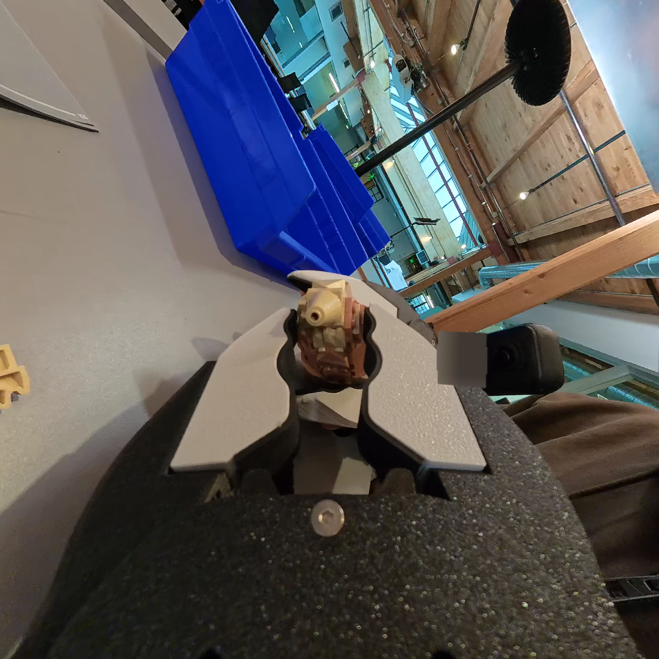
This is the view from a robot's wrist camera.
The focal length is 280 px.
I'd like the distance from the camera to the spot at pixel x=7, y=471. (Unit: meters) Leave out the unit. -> 0.086
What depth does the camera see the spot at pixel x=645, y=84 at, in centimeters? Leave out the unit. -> 146.6
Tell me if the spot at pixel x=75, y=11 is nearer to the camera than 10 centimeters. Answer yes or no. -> no
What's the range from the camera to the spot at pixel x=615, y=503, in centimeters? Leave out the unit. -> 22.5
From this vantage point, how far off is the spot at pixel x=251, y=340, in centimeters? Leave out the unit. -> 10.2
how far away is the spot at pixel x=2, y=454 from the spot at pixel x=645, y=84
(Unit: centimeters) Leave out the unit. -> 261.6
